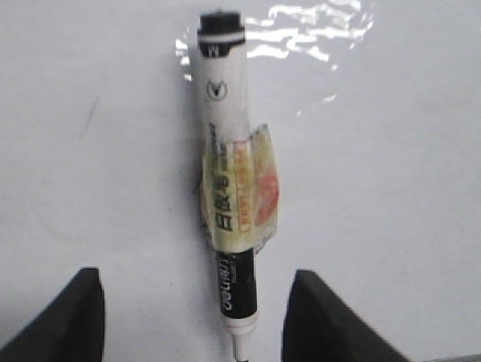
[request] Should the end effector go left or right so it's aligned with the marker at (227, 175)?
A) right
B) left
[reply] A) right
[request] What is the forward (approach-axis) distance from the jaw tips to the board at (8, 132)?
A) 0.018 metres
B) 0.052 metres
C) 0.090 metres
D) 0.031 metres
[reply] C) 0.090 metres
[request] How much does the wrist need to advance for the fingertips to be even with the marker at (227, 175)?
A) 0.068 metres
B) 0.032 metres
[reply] A) 0.068 metres
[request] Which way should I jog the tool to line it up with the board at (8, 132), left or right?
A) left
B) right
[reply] A) left
